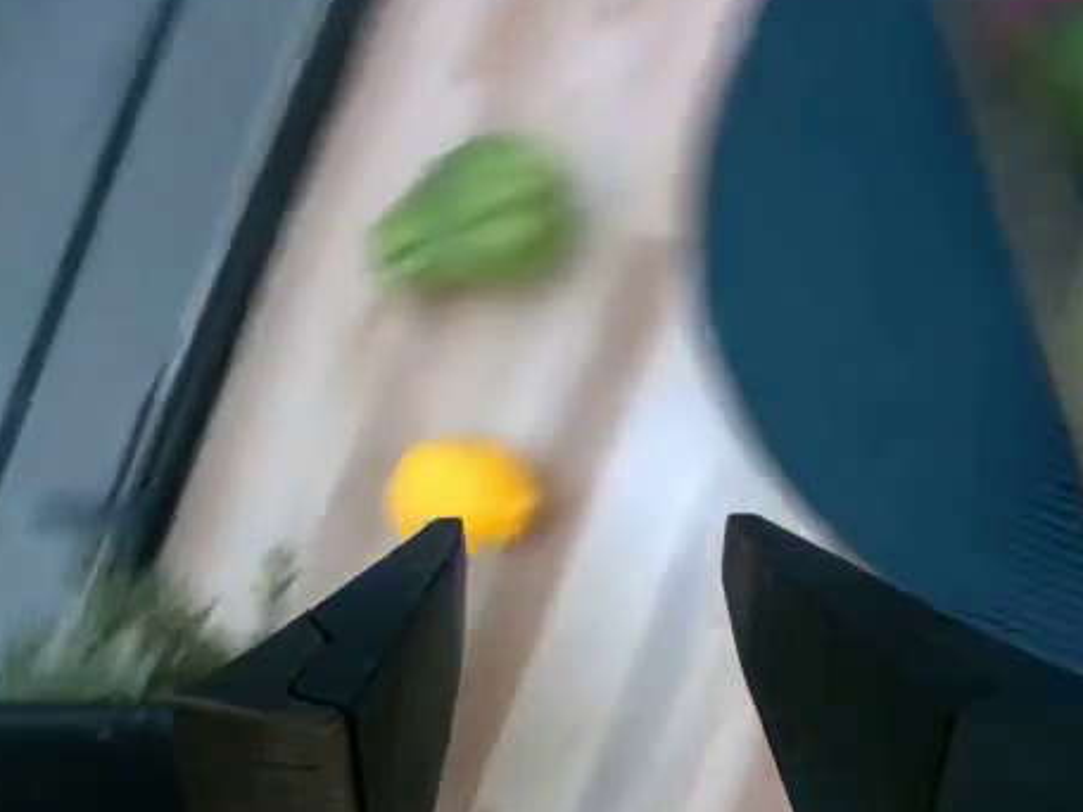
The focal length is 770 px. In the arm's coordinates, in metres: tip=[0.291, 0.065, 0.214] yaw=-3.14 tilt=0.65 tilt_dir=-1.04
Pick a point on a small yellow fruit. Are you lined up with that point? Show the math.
Small yellow fruit: pixel (464, 480)
Where the gripper would land, going straight down: (747, 569)
Gap right in the picture ≈ -0.111 m
Gap up in the picture ≈ 0.037 m
Picture right, in the arm's axes = (cos(yaw), sin(yaw)) = (cos(-3.14), sin(-3.14)) = (-1.000, -0.002)
Picture up, in the arm's axes = (-sin(yaw), cos(yaw)) = (0.002, -1.000)
Move = gap right · picture right + gap up · picture up = -0.111 · (-1.000, -0.002) + 0.037 · (0.002, -1.000) = (0.111, -0.037) m
Goal = tip + move = (0.291, 0.065) + (0.111, -0.037) = (0.402, 0.028) m
Length of the move = √(0.111² + (-0.037)²) = 0.117 m
Lined up (within 0.02 m)? 0.117 ≥ 0.02, so no
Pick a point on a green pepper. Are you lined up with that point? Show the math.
Green pepper: pixel (480, 224)
Where the gripper would land, going straight down: (747, 569)
Gap right in the picture ≈ -0.097 m
Gap up in the picture ≈ 0.145 m
Picture right, in the arm's axes = (cos(yaw), sin(yaw)) = (cos(-3.14), sin(-3.14)) = (-1.000, -0.002)
Picture up, in the arm's axes = (-sin(yaw), cos(yaw)) = (0.002, -1.000)
Move = gap right · picture right + gap up · picture up = -0.097 · (-1.000, -0.002) + 0.145 · (0.002, -1.000) = (0.097, -0.145) m
Goal = tip + move = (0.291, 0.065) + (0.097, -0.145) = (0.388, -0.080) m
Length of the move = √(0.097² + (-0.145)²) = 0.174 m
Lined up (within 0.02 m)? 0.174 ≥ 0.02, so no
